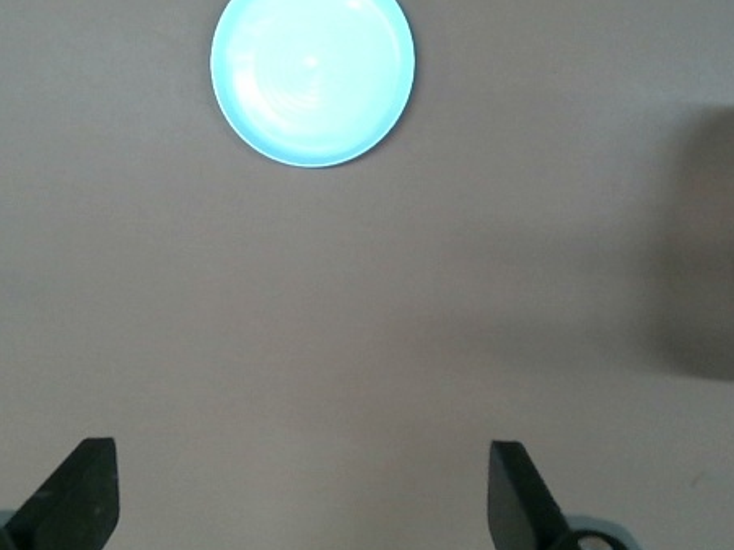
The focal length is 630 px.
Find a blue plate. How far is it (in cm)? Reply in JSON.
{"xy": [313, 61], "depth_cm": 58.1}
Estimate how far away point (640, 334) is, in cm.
60.1
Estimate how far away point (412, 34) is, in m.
0.577
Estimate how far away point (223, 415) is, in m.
0.638
